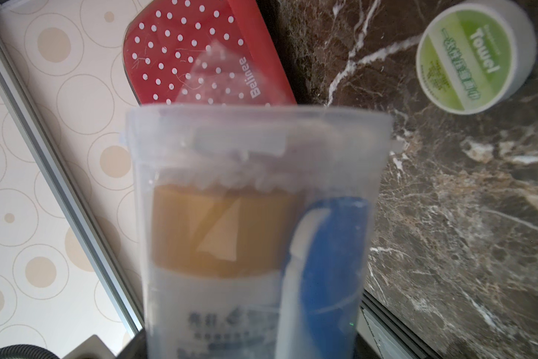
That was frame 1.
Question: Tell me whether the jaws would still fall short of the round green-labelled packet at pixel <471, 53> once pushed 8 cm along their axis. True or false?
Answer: false

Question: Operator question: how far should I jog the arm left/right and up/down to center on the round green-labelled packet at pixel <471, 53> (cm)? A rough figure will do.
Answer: Translate 10 cm right and 9 cm up.

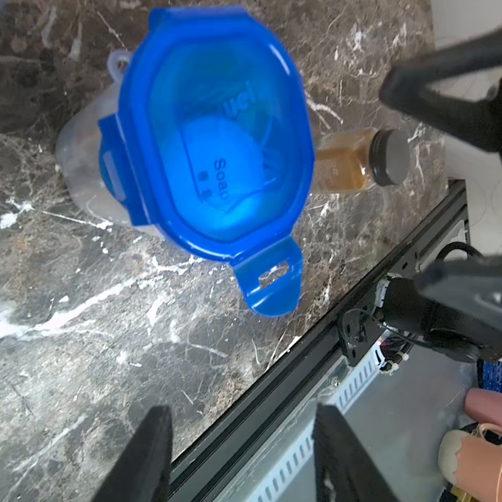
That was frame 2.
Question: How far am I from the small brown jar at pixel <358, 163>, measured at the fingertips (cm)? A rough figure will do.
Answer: Looks like 24 cm.

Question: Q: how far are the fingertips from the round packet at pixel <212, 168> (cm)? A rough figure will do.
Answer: 8 cm, roughly.

